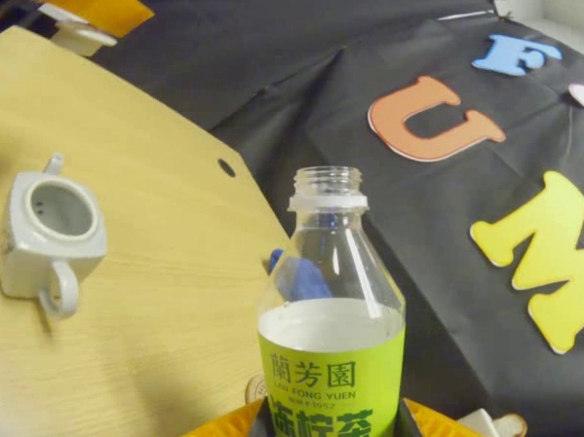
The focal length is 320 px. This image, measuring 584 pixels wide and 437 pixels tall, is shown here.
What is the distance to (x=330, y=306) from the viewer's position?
0.318 feet

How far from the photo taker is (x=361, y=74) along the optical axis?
91.6 centimetres

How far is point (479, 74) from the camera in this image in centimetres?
79.7

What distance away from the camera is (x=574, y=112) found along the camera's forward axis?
60.5cm

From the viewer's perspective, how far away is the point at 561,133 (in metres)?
0.594

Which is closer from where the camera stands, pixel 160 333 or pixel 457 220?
pixel 160 333

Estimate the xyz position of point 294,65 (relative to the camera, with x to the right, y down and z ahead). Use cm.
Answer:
(-1.2, -59.1, 94.4)

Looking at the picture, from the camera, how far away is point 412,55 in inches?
36.12

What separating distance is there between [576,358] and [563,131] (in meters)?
0.677

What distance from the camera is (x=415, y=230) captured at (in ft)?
2.048

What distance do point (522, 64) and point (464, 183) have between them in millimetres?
708

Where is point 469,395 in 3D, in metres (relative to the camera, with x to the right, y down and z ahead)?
(0.328, 0.372, 0.427)

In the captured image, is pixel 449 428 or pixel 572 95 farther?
pixel 572 95

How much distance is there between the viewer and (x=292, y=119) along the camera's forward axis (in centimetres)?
93.0

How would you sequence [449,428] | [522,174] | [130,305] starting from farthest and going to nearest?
1. [522,174]
2. [130,305]
3. [449,428]

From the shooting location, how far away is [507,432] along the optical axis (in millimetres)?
281

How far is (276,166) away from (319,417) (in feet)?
2.640

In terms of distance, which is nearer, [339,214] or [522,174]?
[339,214]

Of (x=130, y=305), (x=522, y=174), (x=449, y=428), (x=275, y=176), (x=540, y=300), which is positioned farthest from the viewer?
(x=275, y=176)

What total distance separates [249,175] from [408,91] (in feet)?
1.803

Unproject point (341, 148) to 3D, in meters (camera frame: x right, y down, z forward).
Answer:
(0.124, -0.213, 0.801)

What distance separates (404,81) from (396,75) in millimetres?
45

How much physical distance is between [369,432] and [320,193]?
0.344 ft
